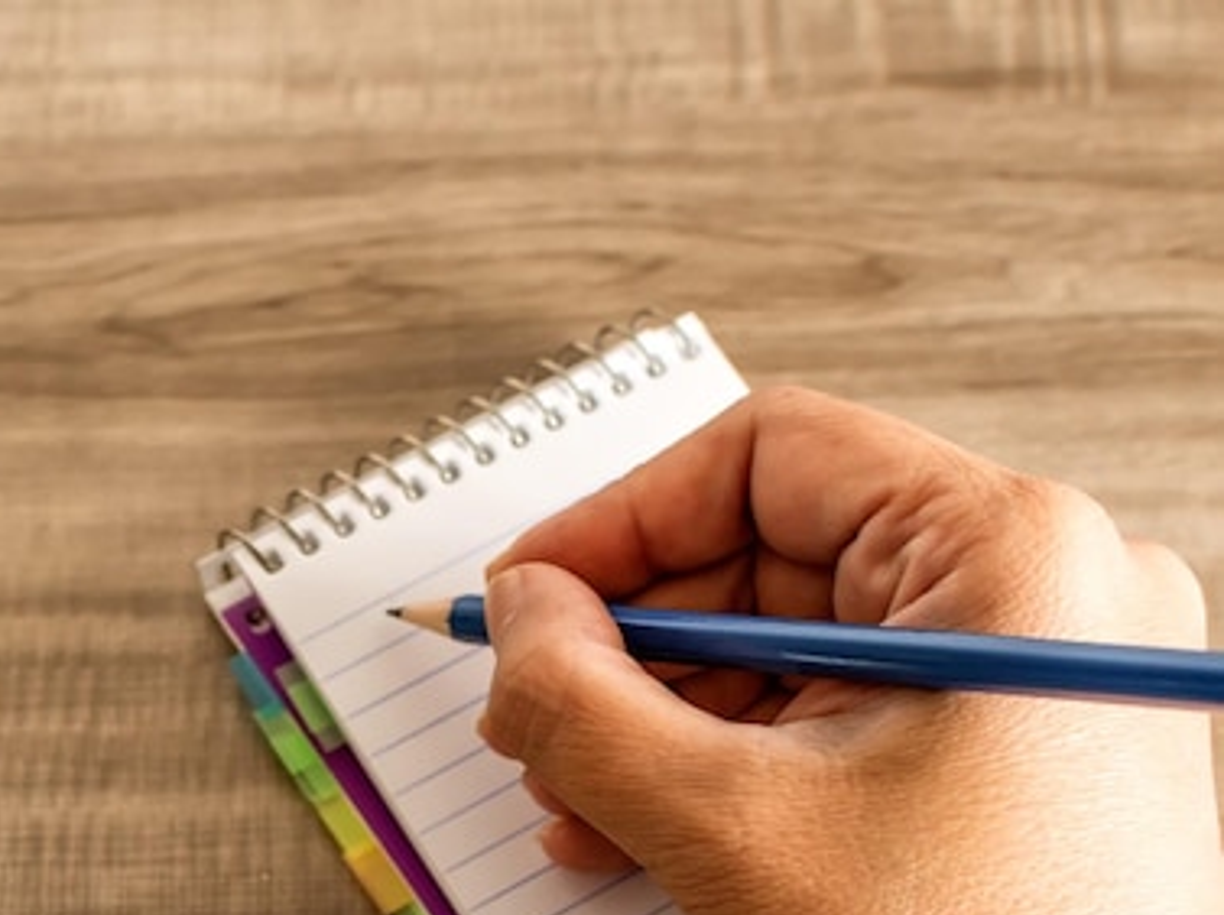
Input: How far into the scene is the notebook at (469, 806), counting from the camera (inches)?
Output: The estimated depth of the notebook at (469, 806) from the camera is 16.6 in.
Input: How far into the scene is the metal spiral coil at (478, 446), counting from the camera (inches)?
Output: The estimated depth of the metal spiral coil at (478, 446) from the camera is 17.4 in.
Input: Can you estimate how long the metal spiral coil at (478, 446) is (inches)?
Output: The maximum extent of the metal spiral coil at (478, 446) is roughly 3.0 in.
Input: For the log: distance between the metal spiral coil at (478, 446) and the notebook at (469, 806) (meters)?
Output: A straight line from the metal spiral coil at (478, 446) to the notebook at (469, 806) would be 0.056 m long.
